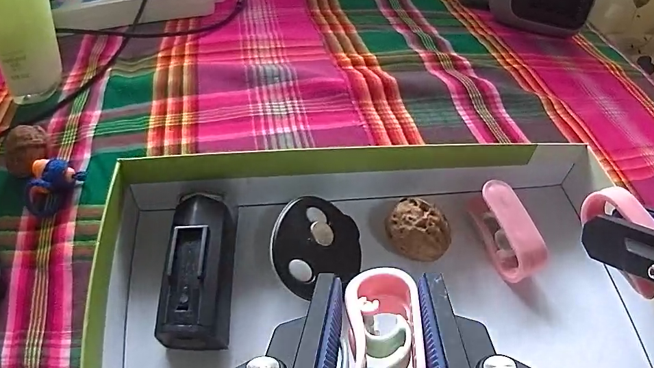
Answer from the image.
How far should the jaws open to grab the walnut located at (418, 231)?
2.9 cm.
Need to know how long the pink clip located at (516, 249) is before moving on.
4.5 cm.
